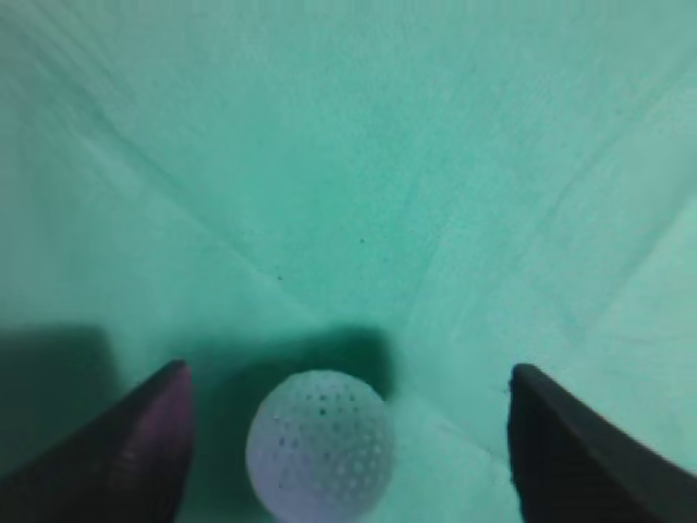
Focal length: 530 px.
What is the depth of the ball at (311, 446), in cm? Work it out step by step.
Physical size ≈ 4.2 cm
Edge pixels: (246, 446), (394, 446)
Size in the image = 394 − 246 = 148 px
Depth = focal length × physical size ÷ size in the image = 530 × 4.2 ÷ 148 = 15.0 cm
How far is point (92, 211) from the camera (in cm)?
17.7
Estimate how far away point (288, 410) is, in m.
0.147
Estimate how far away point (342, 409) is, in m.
0.146
